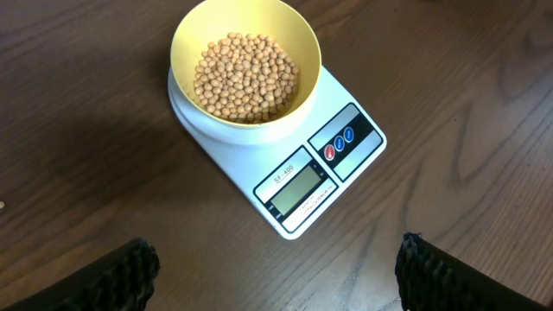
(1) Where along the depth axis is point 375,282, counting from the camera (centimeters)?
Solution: 27.6 cm
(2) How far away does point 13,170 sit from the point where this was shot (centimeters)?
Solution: 25.4 cm
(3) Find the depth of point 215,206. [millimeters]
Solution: 272 mm
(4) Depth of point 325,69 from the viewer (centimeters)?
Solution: 30.0 cm
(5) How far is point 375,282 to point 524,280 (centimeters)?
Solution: 17.1 cm
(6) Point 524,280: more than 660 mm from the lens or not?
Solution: No
